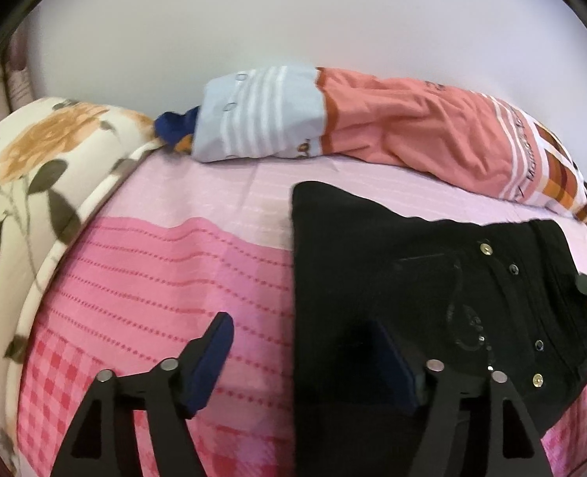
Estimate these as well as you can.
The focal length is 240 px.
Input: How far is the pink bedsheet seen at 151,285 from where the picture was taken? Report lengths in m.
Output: 0.142 meters from the camera.
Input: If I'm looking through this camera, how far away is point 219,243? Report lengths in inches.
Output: It's roughly 6.7 inches from the lens.
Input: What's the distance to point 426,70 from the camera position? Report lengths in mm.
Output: 271 millimeters.
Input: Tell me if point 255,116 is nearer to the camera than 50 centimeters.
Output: Yes.
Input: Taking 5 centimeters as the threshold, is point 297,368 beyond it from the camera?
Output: Yes.
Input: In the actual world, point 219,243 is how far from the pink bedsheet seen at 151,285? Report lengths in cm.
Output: I'd say 5.8 centimeters.
